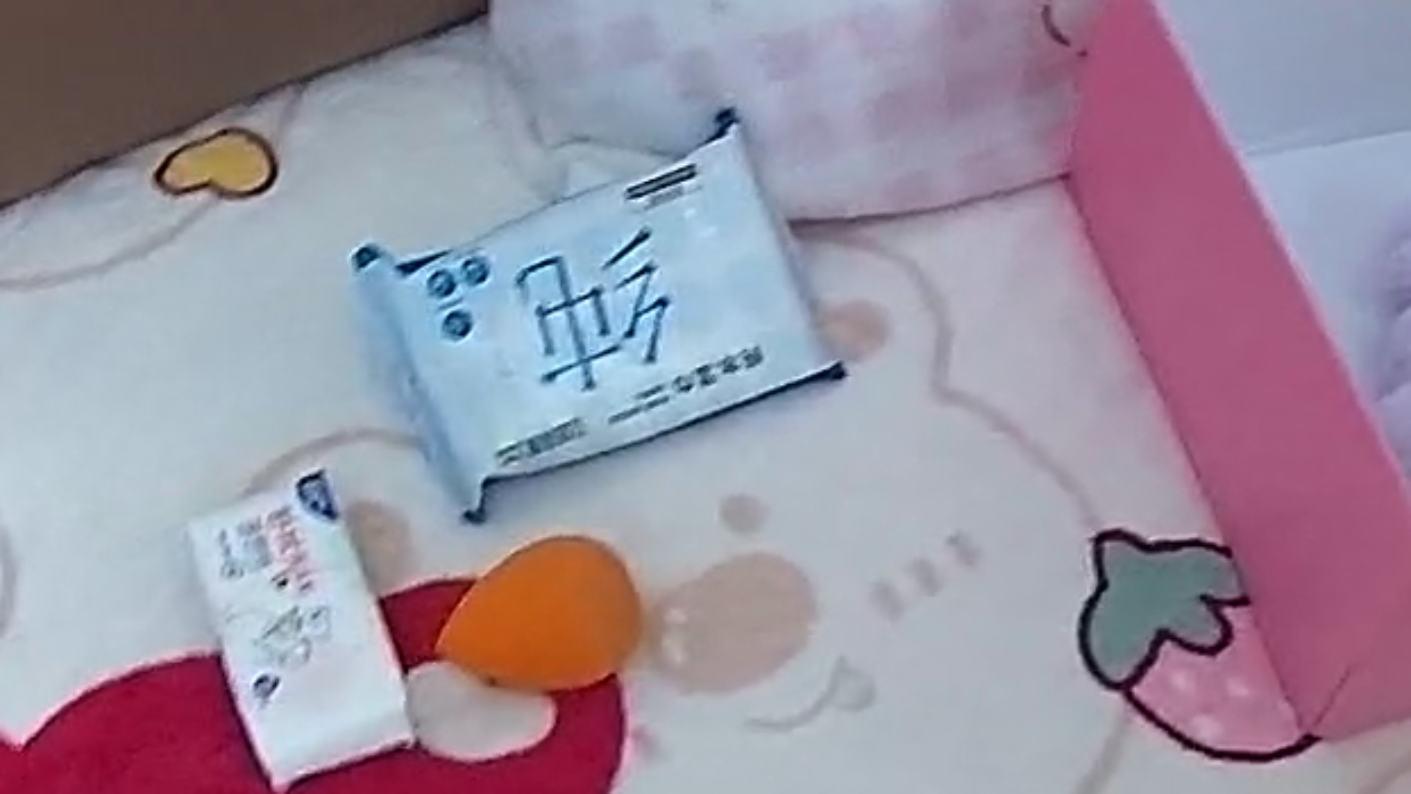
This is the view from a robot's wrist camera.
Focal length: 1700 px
Prompt: Sorting by position in the frame with the lowest in the image listed first, which of the small white packet seen at (298, 647) or the blue wipes pack comes first?
a. the small white packet
b. the blue wipes pack
Response: a

Prompt: If rows were numbered upward starting from the bottom edge, which of the orange sponge or the blue wipes pack would be in a lower-numbered row?
a. the orange sponge
b. the blue wipes pack
Response: a

Prompt: In pixel coordinates, is x of the blue wipes pack minus x of the small white packet seen at (298, 647) negative or positive?
a. negative
b. positive
Response: b

Prompt: From the camera's view, which side of the small white packet seen at (298, 647) should I push, right or left, to slide it away from the orange sponge?
a. left
b. right
Response: b

